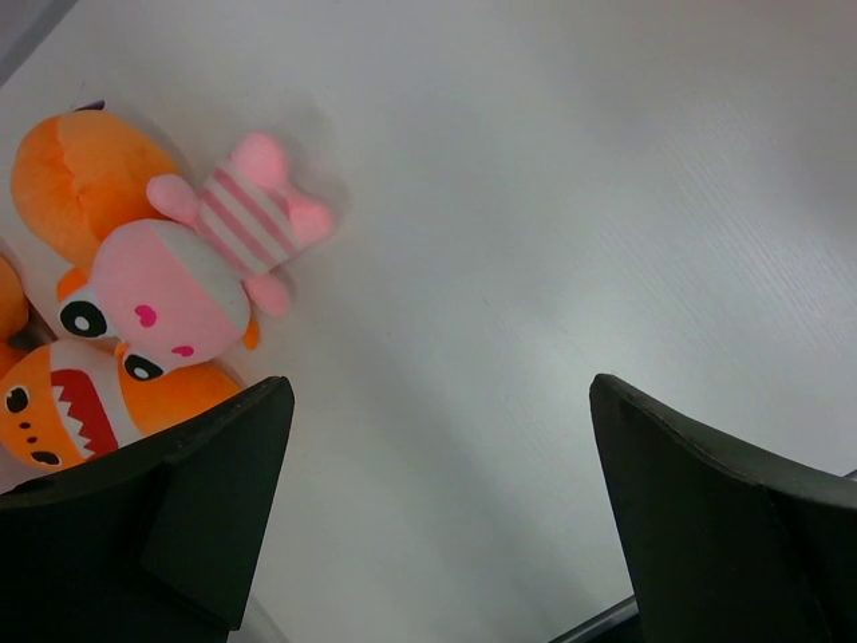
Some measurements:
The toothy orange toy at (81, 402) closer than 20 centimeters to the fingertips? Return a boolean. false
